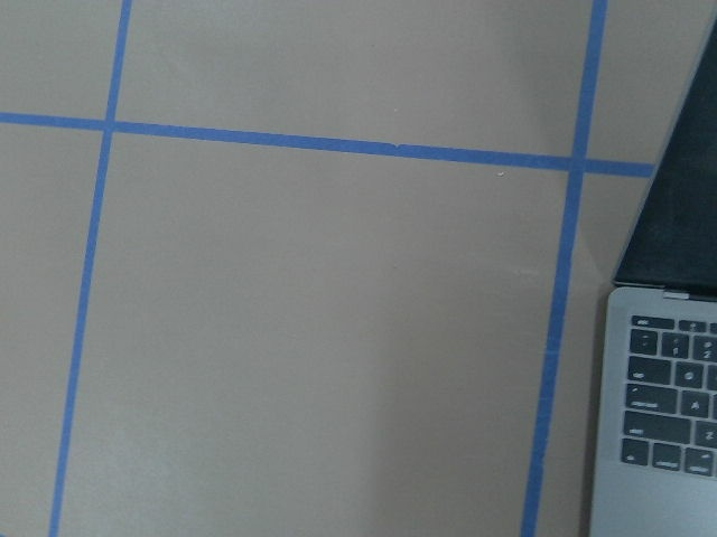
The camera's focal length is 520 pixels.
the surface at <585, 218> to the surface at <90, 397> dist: 443 millimetres
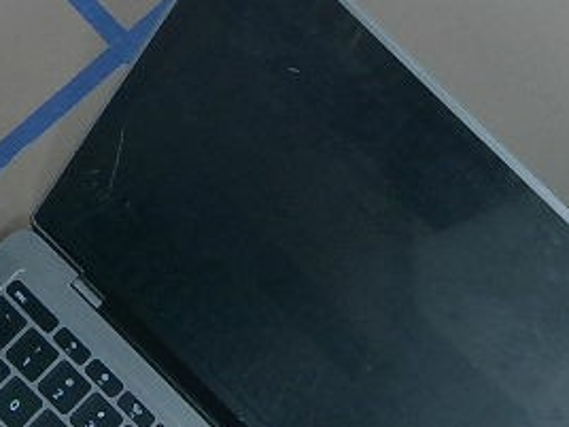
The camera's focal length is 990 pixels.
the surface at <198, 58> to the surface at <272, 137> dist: 35 millimetres
